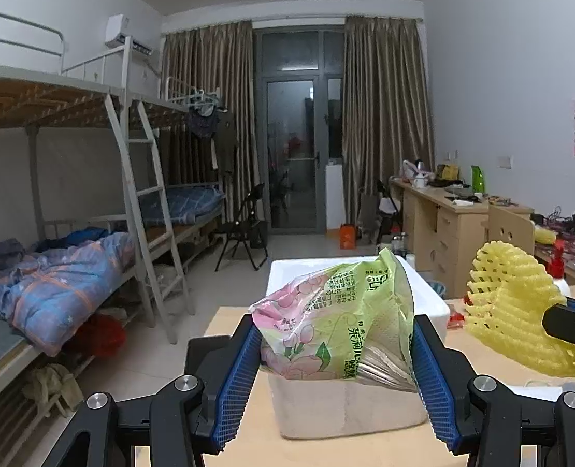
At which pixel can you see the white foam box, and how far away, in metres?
[348,411], 0.293 metres

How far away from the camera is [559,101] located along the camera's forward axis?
1.165 metres

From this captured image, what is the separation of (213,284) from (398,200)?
2006 mm

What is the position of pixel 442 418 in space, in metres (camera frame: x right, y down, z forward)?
(0.041, 0.052, 0.069)

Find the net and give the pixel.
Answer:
[514,318]

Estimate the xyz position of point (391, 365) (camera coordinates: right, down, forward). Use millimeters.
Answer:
(34, 44, 95)

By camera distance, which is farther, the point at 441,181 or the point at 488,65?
the point at 441,181

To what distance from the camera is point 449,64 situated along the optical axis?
2626 millimetres

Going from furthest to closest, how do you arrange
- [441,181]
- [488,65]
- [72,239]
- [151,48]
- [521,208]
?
[151,48] → [441,181] → [488,65] → [72,239] → [521,208]

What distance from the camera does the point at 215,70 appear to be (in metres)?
3.480

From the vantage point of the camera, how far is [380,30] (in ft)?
10.459

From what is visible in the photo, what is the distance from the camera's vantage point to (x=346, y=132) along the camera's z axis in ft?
11.587

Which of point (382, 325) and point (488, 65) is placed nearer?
point (382, 325)

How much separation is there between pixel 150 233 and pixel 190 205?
2.736 ft

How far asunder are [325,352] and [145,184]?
391.5 centimetres

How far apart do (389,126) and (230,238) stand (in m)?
2.209

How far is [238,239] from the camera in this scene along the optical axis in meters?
3.181

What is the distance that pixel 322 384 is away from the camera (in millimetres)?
283

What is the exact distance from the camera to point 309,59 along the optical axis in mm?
3546
